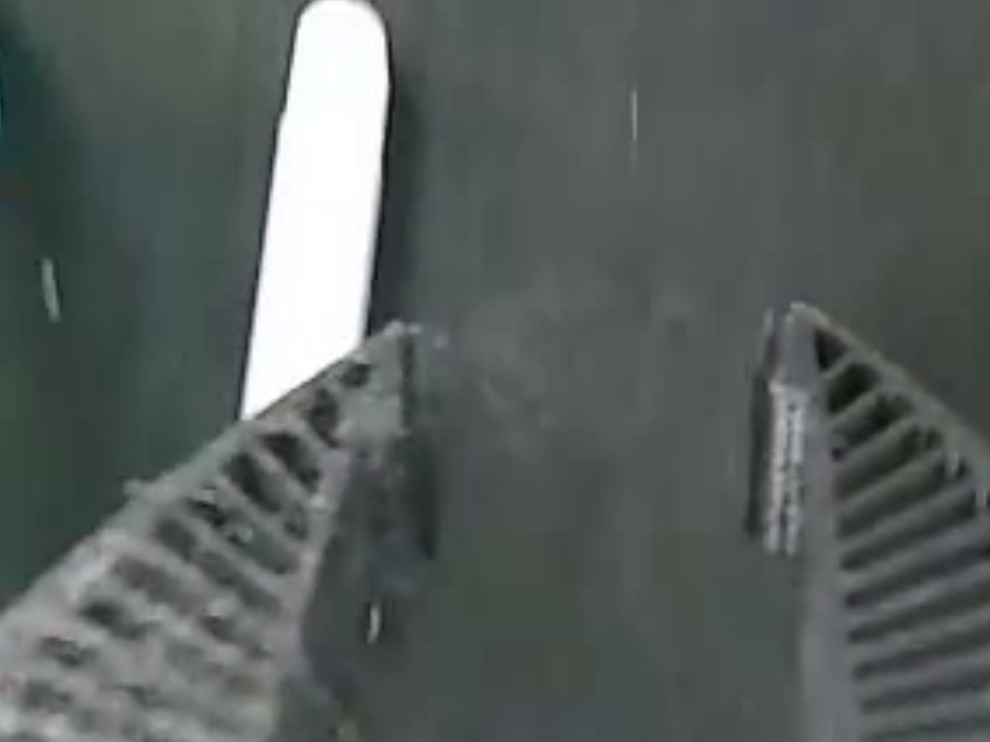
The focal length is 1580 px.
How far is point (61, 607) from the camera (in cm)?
9.7
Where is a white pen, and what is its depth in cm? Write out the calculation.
Pixel: (323, 201)
Endpoints: (268, 201), (380, 215)
Span in the image = √((380 - 268)² + (215 - 201)²) = 113 px
True span ≈ 1.5 cm
Depth = focal length × true span / span in the image = 1580 × 1.5 / 113 = 21.0 cm
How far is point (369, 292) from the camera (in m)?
0.199
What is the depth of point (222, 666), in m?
0.096
